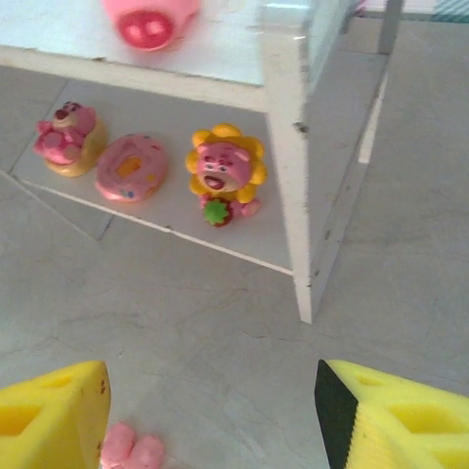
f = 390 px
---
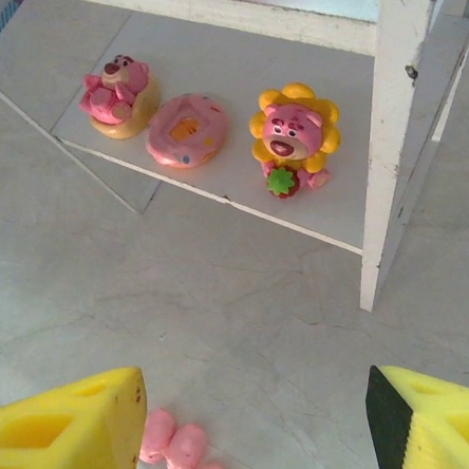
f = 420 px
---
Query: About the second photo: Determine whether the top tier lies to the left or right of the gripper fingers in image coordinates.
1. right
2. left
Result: 1.
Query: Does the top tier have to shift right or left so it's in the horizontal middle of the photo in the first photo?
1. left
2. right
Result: 2.
